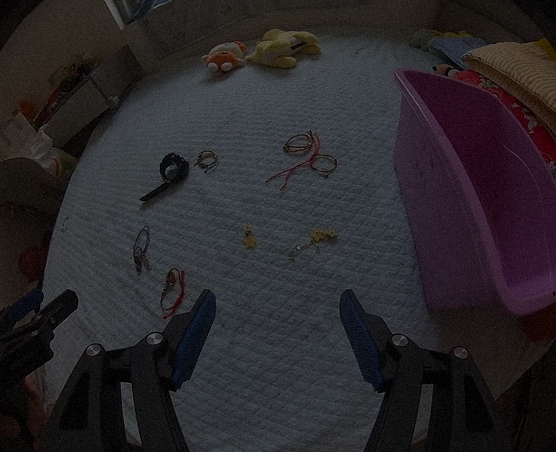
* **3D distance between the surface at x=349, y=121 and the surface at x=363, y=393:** 51.5 cm
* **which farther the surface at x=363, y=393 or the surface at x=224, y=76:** The surface at x=224, y=76
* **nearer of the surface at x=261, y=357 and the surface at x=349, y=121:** The surface at x=261, y=357
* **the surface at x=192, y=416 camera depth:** 23.7 cm
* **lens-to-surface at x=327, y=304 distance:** 29.6 cm
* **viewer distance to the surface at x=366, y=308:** 28.2 cm
